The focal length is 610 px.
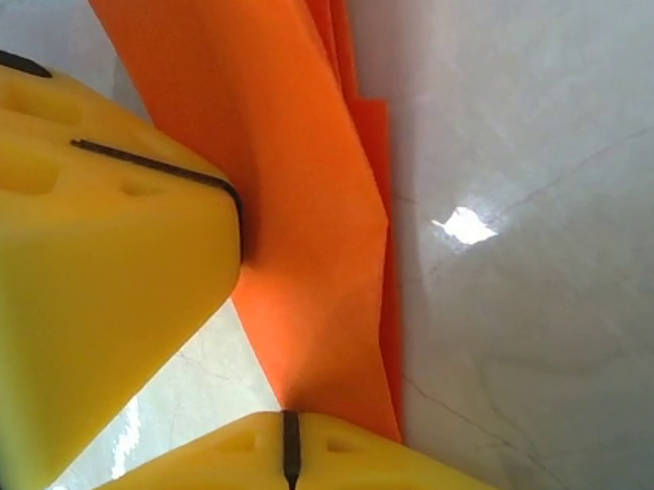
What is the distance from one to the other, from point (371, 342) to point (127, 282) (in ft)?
0.102

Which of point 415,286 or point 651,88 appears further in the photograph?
point 415,286

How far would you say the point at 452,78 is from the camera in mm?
62

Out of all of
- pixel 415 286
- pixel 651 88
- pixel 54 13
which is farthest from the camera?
pixel 54 13

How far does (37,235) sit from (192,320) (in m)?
0.028

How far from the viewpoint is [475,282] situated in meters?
0.068

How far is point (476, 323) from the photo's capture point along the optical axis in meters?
0.070

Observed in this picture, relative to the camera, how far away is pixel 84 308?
6.1 cm

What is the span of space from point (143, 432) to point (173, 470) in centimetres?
6.7

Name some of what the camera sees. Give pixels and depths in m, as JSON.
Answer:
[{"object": "paper", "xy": [292, 201], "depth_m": 0.076}]

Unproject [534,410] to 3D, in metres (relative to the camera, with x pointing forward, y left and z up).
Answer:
(0.069, -0.023, -0.018)

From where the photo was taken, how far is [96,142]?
73 mm

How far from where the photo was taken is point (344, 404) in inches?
3.34

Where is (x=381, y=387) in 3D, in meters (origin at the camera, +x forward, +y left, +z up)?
(0.080, -0.007, -0.018)

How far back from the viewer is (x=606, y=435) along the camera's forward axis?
0.065m

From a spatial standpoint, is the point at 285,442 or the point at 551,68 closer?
the point at 551,68

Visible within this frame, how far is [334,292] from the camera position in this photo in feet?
0.255
